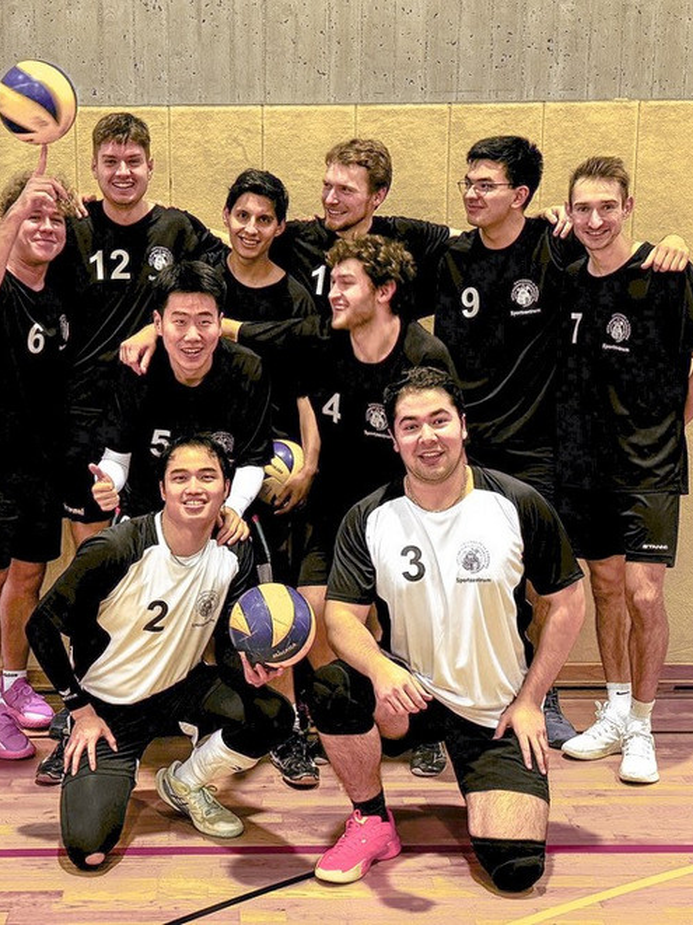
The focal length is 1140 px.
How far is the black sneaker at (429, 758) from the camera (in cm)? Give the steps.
Opposite edges: (408, 760), (446, 760)
True span across the line of sight: about 15.2 cm
Span in pixels = 446 - 408 = 38 px
Distance = focal length * true span / span in pixels = 1140 * 15.2 / 38 = 456.0 cm
